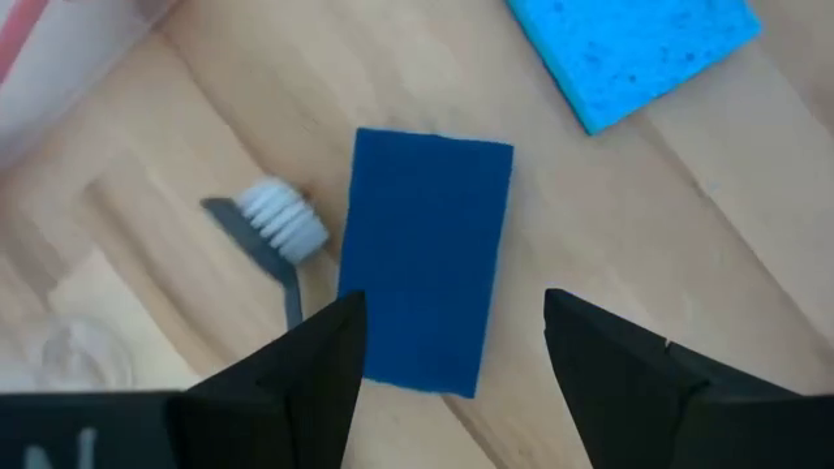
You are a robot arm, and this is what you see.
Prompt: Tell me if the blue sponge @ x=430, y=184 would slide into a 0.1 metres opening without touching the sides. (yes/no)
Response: yes

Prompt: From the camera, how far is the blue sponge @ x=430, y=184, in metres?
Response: 0.169 metres

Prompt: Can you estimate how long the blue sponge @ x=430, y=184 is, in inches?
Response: 4.1 inches

